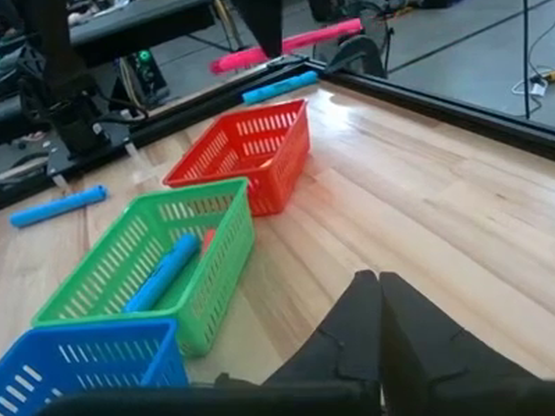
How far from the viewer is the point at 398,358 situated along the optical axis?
0.076m

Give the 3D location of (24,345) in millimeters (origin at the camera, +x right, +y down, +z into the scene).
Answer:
(-155, 85, 296)

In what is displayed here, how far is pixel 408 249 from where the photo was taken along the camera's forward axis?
330mm

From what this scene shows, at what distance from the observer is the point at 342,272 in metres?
0.334

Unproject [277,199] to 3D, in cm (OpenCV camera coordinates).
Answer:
(0.2, -0.7, 42.1)

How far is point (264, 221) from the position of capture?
1.406 ft

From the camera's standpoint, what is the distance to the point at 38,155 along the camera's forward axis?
84.9cm

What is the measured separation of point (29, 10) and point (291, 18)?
5.742m

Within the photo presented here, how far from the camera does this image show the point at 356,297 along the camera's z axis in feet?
0.287

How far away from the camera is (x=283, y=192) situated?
0.427m

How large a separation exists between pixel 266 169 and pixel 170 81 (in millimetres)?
4044

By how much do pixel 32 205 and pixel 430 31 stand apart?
3.874 meters

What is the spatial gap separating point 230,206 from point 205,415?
12.89 inches

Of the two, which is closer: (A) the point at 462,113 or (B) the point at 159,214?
(B) the point at 159,214

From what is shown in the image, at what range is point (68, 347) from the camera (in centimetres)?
29.8

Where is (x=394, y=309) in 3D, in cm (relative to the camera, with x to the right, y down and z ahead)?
(2.2, 1.9, 8.1)

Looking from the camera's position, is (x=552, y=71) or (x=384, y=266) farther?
(x=552, y=71)

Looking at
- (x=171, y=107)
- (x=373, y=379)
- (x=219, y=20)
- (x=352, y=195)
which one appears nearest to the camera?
(x=373, y=379)

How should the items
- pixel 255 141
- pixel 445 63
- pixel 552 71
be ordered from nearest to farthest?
pixel 255 141 < pixel 552 71 < pixel 445 63

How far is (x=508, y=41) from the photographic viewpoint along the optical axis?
303.4 centimetres

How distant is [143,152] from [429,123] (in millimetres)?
425

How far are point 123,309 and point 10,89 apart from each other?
888mm

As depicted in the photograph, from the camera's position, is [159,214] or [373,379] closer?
[373,379]
